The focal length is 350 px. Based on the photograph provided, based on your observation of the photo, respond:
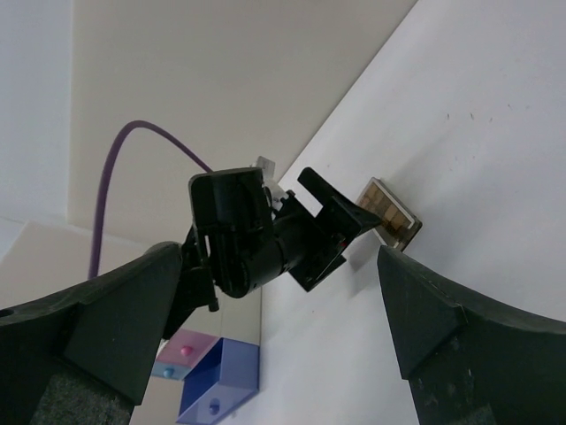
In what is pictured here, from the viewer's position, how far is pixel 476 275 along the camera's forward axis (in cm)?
31.4

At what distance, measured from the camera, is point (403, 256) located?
128 millimetres

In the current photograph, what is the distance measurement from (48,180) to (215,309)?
0.844 meters

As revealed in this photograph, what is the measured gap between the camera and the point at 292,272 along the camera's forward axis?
0.414 m

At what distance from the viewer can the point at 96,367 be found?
0.293ft

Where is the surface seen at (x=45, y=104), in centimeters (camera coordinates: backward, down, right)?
(-75.0, -23.2, -53.7)

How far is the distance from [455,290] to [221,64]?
2.263ft

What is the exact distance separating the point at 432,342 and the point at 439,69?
1.555 feet

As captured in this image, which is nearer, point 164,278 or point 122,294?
point 122,294

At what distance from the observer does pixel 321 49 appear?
26.22 inches

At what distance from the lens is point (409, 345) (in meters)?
0.109

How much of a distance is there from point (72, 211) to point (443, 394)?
1.112 metres

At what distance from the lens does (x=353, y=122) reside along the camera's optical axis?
64.7cm

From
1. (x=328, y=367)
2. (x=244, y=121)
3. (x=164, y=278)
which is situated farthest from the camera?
(x=244, y=121)

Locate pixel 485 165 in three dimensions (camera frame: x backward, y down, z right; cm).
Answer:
(-34.8, -4.5, 19.6)

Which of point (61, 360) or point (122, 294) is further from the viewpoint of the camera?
point (122, 294)

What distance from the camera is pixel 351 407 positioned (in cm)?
39.0

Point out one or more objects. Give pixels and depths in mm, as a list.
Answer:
- brown palette (391, 219): 437 mm
